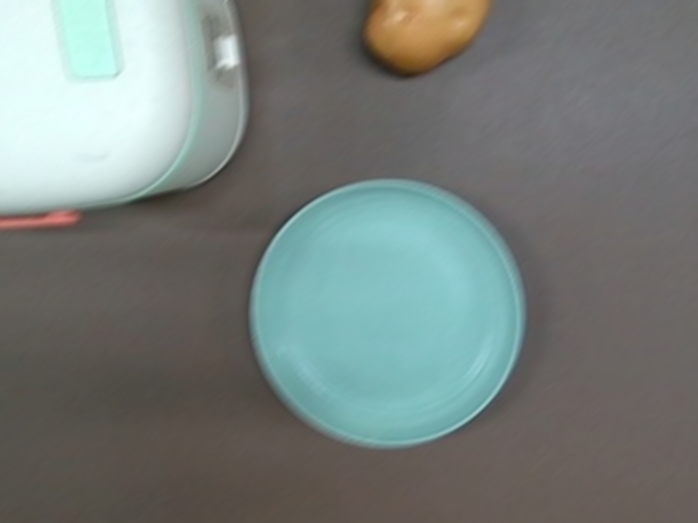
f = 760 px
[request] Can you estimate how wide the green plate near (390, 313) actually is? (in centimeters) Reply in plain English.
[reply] Roughly 20.0cm.
